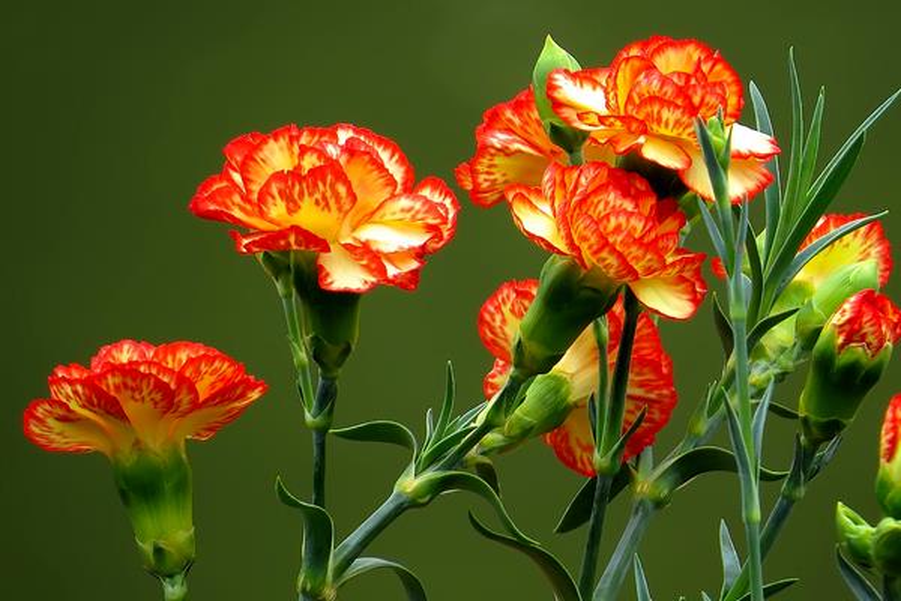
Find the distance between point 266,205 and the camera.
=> 42.4 cm
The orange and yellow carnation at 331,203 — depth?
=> 42.8 cm
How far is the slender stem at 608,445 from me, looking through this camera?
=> 44.8 cm
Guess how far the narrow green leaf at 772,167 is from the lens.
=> 46.3 cm
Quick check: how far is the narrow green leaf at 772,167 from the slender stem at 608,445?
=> 6.9 cm
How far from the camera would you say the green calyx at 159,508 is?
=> 45.1 cm
